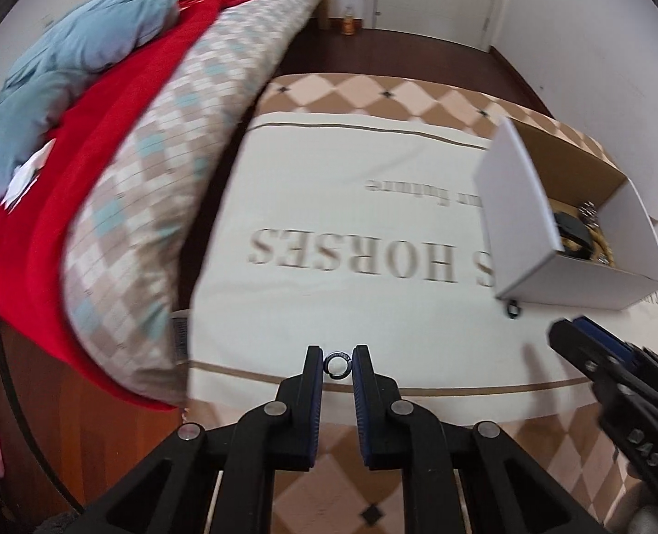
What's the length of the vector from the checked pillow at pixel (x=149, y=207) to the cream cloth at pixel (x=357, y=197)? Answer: Approximately 18.7 centimetres.
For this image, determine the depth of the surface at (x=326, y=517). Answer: Approximately 11.7 centimetres.
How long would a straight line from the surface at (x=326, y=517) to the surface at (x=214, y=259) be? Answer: Approximately 18.7 centimetres.
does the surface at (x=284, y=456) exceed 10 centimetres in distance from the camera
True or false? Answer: False.
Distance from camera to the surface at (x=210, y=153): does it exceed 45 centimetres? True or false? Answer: False.
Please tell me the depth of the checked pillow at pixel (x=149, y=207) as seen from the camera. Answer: Approximately 21.9 centimetres.
